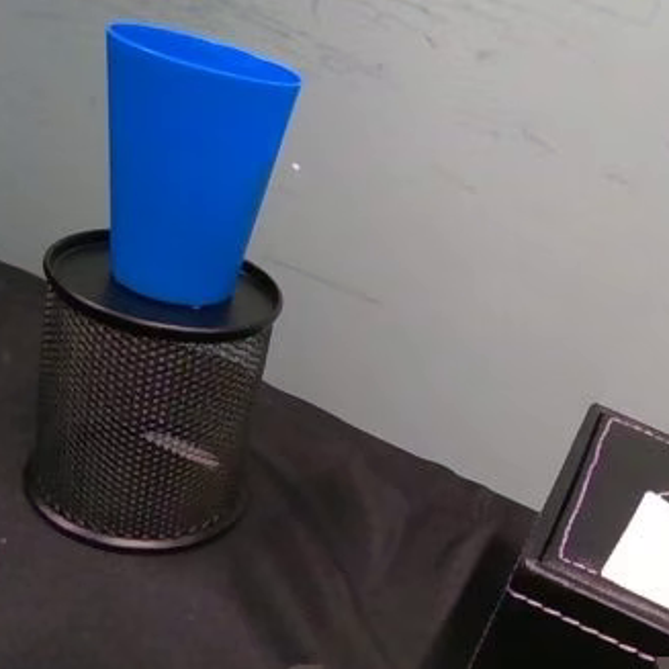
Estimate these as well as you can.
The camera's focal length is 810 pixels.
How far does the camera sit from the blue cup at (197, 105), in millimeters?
243 mm
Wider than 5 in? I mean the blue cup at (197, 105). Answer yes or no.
No
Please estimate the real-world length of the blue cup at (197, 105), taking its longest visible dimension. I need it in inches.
3.7 in
